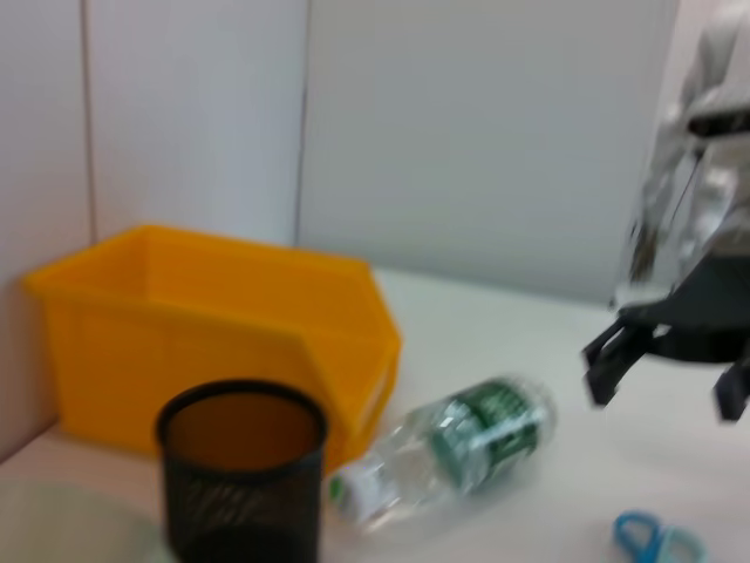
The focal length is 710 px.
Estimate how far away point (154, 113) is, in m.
0.55
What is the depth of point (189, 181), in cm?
63.1
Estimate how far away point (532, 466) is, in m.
0.51
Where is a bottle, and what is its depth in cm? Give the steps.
Location: (459, 442)
Edge pixels: (422, 408), (458, 496)
Apparent size = √((458 − 422)² + (496 − 408)²) = 95 px
Actual size ≈ 5.8 cm
Distance = focal length × actual size / apparent size = 710 × 5.8 / 95 = 43.3 cm
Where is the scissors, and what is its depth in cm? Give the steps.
Location: (652, 542)
Edge pixels: (614, 536), (696, 536)
Apparent size = 696 − 614 = 82 px
Actual size ≈ 5.1 cm
Distance = focal length × actual size / apparent size = 710 × 5.1 / 82 = 44.2 cm
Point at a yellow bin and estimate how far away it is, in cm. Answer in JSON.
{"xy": [159, 311], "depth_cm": 42.5}
